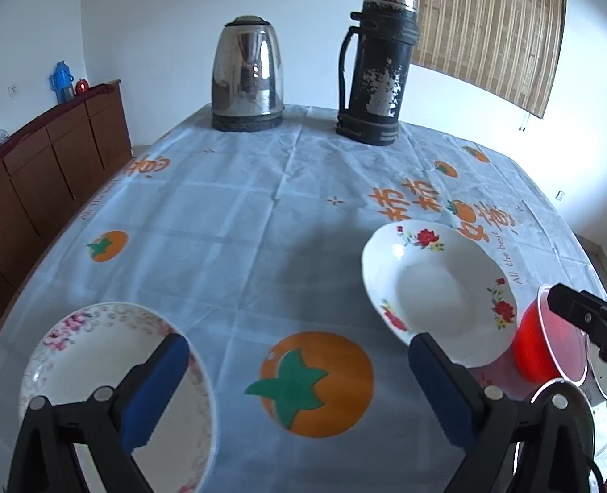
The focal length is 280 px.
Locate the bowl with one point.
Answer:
(542,346)

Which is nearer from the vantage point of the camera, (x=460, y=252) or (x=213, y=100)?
(x=460, y=252)

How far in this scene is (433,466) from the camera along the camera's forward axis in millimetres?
138

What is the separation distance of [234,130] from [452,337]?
51.4cm

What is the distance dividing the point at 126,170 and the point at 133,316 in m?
0.328

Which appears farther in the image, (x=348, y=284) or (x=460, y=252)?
(x=460, y=252)

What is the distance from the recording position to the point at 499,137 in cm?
151.2

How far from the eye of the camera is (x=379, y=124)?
483 millimetres

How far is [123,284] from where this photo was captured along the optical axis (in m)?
0.232

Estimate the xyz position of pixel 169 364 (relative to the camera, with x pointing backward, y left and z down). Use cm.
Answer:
(-8.8, 5.1, 4.4)

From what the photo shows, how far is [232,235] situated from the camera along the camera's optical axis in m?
0.295

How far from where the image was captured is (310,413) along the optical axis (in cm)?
17.1

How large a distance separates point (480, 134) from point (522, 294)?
1.837 metres

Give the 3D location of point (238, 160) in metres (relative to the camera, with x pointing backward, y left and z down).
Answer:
(-0.417, 0.104, -0.139)

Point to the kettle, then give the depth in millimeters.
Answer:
[247,70], 442 millimeters

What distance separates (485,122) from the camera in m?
1.475

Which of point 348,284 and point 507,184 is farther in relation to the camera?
point 507,184

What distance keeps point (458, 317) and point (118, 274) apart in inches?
14.07

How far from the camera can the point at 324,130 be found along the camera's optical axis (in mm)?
540
